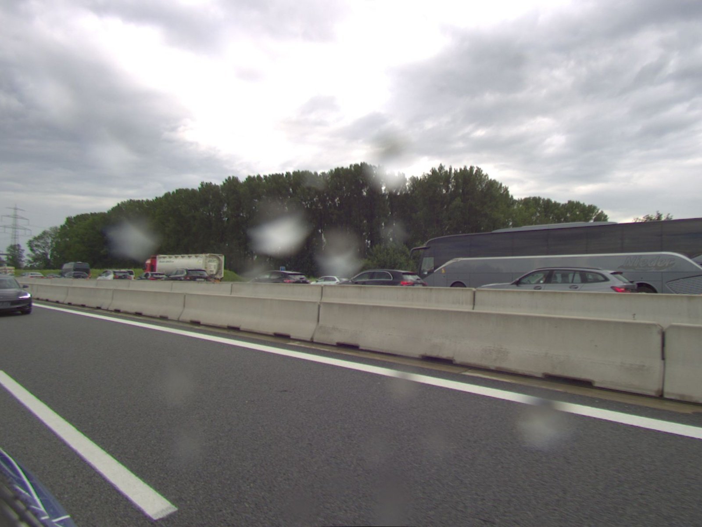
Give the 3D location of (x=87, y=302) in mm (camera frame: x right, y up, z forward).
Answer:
(-11269, -1625, 19327)

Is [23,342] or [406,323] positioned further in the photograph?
[23,342]

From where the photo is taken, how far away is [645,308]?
8.69m

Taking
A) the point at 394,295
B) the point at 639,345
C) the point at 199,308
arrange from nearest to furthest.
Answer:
1. the point at 639,345
2. the point at 199,308
3. the point at 394,295

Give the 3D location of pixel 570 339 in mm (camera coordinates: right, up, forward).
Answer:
(2851, -953, 5547)

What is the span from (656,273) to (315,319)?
14397 millimetres

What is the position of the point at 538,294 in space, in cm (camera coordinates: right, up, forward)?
(448, -71, 1025)

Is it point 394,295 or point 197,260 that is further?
point 197,260

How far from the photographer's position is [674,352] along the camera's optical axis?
188 inches

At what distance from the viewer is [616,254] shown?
17.3 m

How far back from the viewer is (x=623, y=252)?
1713cm

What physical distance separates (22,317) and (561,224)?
21.1 metres

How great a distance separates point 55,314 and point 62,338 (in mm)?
7262

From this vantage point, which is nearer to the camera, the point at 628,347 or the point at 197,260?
the point at 628,347

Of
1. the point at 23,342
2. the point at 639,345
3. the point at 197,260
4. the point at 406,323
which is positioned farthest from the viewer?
the point at 197,260

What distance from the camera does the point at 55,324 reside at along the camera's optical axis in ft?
43.1

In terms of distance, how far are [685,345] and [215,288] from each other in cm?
1893

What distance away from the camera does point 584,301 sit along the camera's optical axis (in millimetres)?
9508

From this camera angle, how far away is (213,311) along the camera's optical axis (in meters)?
12.0

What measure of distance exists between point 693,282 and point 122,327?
19.1 meters

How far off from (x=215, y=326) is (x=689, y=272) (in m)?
16.6

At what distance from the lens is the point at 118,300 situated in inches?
667

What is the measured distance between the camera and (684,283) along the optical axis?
15.7 meters
